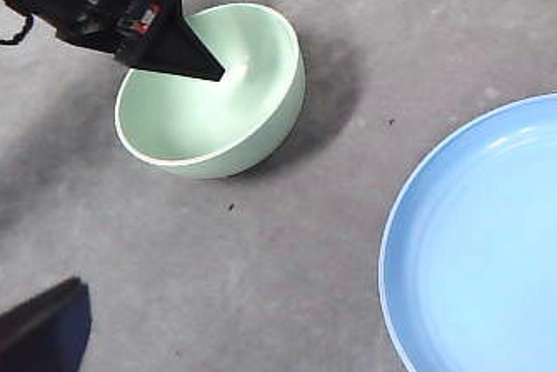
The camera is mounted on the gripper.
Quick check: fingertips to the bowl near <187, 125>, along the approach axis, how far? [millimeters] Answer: 400 mm
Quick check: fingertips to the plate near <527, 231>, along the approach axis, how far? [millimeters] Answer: 262 mm
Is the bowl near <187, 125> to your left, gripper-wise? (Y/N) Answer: Y
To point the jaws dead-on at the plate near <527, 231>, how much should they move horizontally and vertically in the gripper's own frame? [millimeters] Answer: right 90 mm, down 136 mm
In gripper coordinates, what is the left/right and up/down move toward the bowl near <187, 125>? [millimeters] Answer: left 128 mm, down 128 mm
